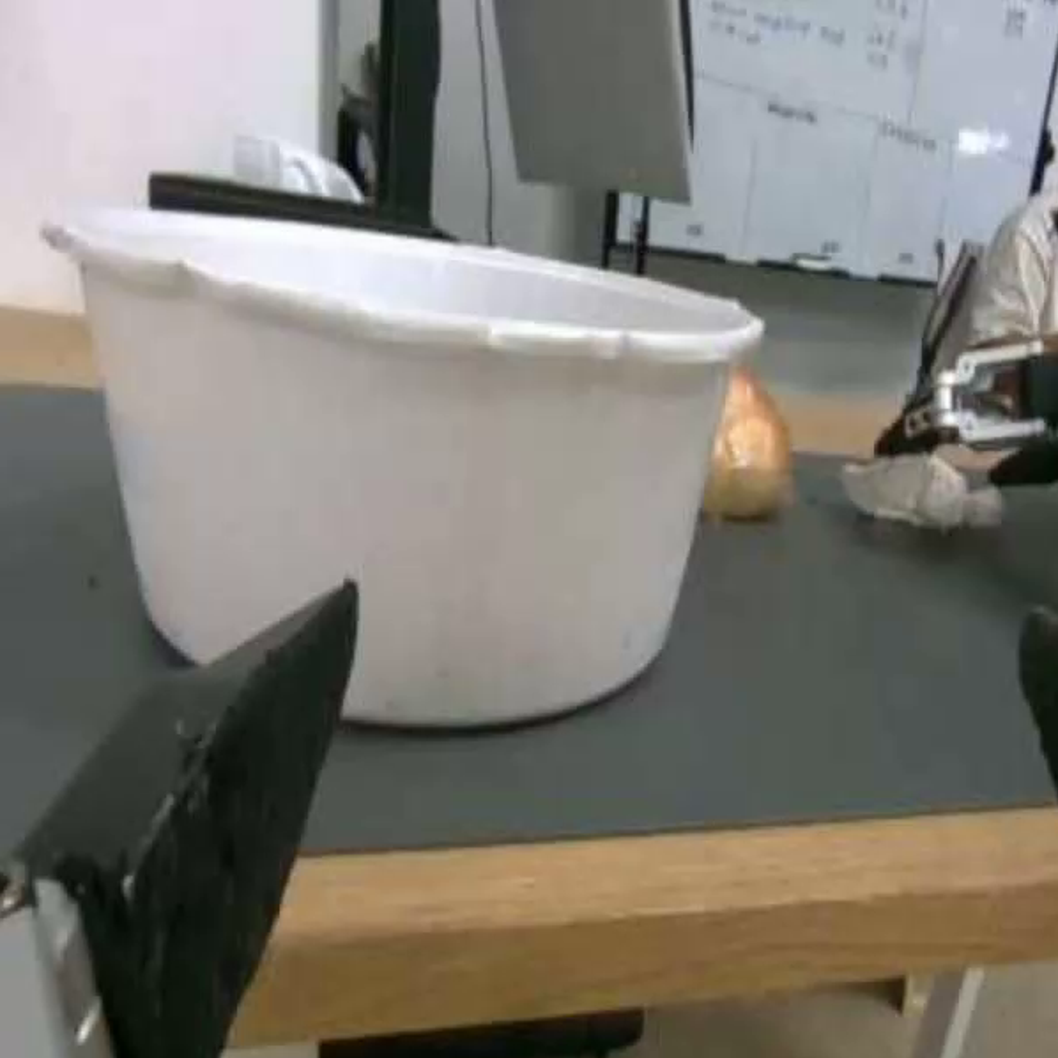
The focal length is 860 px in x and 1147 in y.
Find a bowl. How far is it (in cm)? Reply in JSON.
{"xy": [407, 478], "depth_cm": 21.4}
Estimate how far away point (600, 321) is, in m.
0.38
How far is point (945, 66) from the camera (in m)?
2.95
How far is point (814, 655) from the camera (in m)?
0.34
